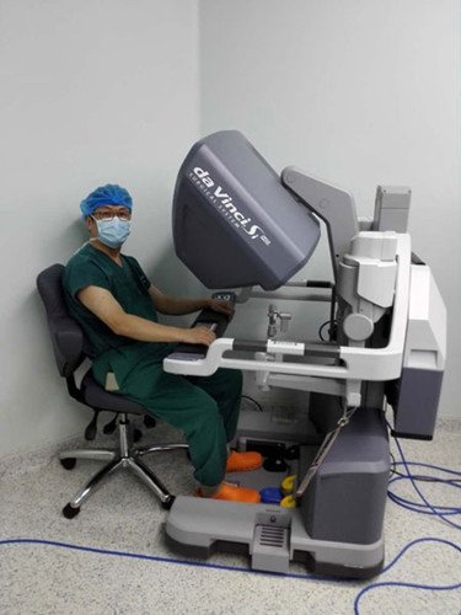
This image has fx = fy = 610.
Q: How far is the da vinci surgeon console located at 333,370 from point 234,39? (Unit: m) Digits only.
A: 1.62
Q: Estimate how far from the lens the blue face mask located at 113,231 is. (Unit: m) Digits only.
A: 2.35
Q: Find the distance between the surgeon located at 149,342 and the camera. (Unit: m) Digits only.
A: 2.44
